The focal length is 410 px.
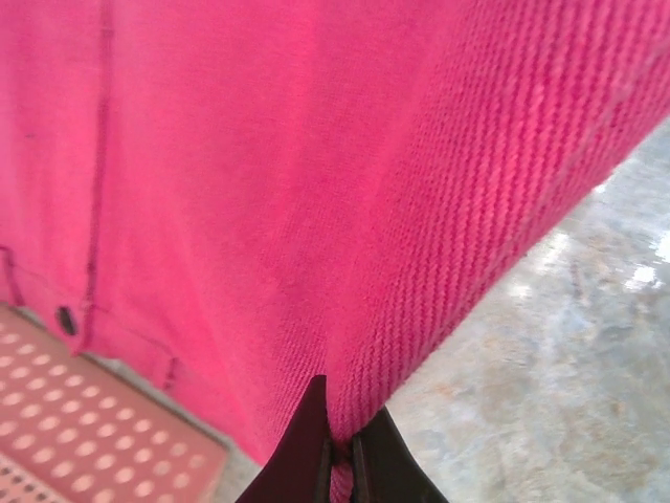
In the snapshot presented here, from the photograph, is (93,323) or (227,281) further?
(93,323)

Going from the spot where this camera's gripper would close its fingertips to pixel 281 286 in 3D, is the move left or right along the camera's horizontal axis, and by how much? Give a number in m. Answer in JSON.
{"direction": "left", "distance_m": 0.025}

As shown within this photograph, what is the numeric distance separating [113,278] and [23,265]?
0.283 ft

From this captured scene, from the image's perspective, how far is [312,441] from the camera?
63mm

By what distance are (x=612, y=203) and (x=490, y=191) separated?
4.35 inches

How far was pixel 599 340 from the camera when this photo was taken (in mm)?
173

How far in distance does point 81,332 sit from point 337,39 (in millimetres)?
259

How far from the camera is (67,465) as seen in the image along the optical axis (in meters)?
0.238

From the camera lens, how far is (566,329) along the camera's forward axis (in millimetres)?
176

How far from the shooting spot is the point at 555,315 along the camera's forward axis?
0.175m

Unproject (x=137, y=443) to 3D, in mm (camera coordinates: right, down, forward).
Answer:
(-128, 123, 265)

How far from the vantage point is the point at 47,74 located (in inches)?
8.57

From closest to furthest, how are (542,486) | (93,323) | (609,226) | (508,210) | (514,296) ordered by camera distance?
(508,210) < (609,226) < (514,296) < (542,486) < (93,323)

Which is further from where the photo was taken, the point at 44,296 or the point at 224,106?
the point at 44,296

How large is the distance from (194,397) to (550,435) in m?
0.212

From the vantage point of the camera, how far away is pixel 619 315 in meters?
0.166

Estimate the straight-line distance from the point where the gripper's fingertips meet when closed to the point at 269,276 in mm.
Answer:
97

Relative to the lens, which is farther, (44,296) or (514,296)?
(44,296)

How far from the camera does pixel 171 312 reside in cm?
24.2

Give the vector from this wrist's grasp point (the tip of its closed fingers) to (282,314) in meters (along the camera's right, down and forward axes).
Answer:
(-0.024, -0.007, 0.084)

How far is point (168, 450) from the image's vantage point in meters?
0.270

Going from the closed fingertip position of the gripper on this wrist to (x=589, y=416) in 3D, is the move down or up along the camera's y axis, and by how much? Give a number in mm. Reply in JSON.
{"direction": "down", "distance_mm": 42}

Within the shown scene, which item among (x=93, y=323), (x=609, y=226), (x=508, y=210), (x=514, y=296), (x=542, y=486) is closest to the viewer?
(x=508, y=210)

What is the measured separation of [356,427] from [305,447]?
0.034 feet

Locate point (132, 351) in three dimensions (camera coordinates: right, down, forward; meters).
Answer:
(-0.138, 0.066, 0.279)

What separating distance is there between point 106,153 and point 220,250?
9.3 centimetres

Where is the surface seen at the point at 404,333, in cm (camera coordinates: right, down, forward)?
(1.3, 1.5, 7.6)
